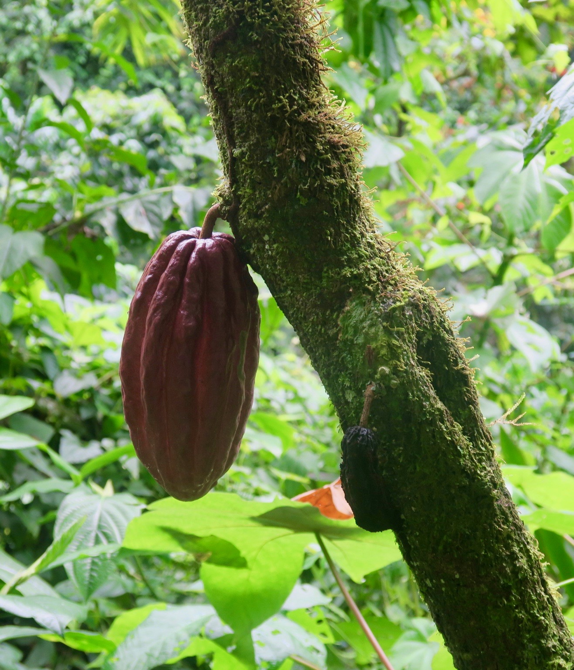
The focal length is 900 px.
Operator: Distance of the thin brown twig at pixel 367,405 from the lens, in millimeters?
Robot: 566 millimetres.
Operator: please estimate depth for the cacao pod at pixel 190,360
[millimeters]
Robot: 653 millimetres.
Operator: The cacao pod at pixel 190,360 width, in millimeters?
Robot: 99 millimetres.
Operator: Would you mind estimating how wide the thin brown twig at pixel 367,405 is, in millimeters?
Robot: 5 millimetres.
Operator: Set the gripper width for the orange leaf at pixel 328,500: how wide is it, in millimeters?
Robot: 32 millimetres.
